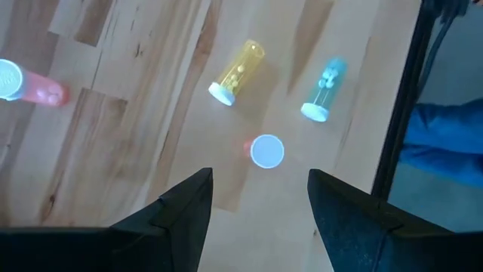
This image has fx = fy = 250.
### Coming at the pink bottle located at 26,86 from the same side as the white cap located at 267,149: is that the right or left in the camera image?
right

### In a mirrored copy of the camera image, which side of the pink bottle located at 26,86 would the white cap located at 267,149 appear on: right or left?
left

